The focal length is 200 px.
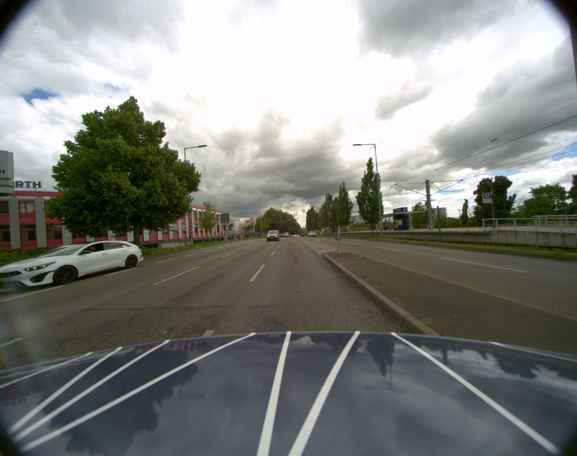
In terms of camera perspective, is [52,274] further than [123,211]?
No

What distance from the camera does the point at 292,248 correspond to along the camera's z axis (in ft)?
58.9

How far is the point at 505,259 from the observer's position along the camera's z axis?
8795 mm

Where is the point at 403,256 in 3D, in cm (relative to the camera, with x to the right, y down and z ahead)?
(618, 140, 1099)

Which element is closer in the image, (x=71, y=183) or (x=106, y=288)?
(x=106, y=288)

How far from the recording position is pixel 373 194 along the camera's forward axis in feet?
85.7

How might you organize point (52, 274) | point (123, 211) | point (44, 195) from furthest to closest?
point (44, 195), point (123, 211), point (52, 274)

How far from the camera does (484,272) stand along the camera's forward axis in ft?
22.3

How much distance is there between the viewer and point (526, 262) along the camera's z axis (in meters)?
8.21

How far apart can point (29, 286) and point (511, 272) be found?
15281 mm

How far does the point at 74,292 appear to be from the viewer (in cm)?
619

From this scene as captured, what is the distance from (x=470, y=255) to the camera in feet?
33.7

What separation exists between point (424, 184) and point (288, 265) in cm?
2488

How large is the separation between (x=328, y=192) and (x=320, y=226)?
42.4ft

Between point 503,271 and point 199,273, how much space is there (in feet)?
36.2

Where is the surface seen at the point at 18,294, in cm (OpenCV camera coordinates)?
(-889, 208, 663)

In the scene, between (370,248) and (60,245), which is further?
(60,245)

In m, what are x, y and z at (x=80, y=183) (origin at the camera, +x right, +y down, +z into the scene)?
(-13.66, -3.03, 13.20)

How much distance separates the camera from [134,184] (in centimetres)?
1437

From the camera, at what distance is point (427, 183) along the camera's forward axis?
25802mm

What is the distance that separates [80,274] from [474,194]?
195 feet

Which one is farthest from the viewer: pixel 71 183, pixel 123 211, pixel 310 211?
pixel 310 211

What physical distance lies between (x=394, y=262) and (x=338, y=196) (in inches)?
1370
